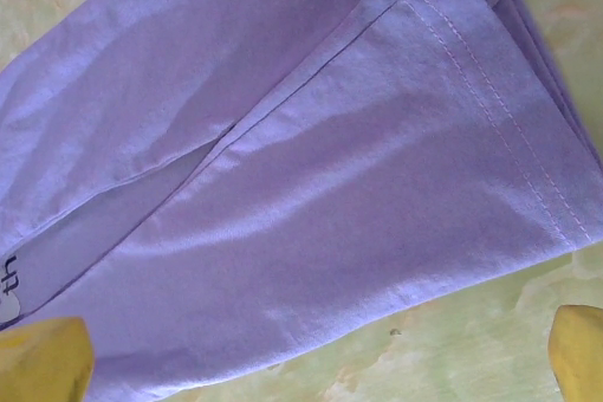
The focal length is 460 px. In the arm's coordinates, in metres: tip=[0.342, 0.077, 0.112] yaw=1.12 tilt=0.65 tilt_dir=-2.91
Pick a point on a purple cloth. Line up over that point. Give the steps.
Purple cloth: pixel (303, 129)
Going straight down, the gripper lands at: (427, 256)
Offset right in the image ≈ -0.052 m
Offset up in the image ≈ 0.054 m
Image right, in the arm's axes = (cos(yaw), sin(yaw)) = (cos(1.12), sin(1.12)) = (0.436, 0.900)
Image up, in the arm's axes = (-sin(yaw), cos(yaw)) = (-0.900, 0.436)
Move = offset right * image right + offset up * image up = -0.052 * (0.436, 0.900) + 0.054 * (-0.900, 0.436) = (-0.071, -0.023) m
New position = tip + move = (0.342, 0.077) + (-0.071, -0.023) = (0.271, 0.054) m
Distance to move = sqrt((-0.071)^2 + (-0.023)^2) = 0.075 m
Lined up before the move (within 0.02 m)? 0.075 >= 0.02, so no
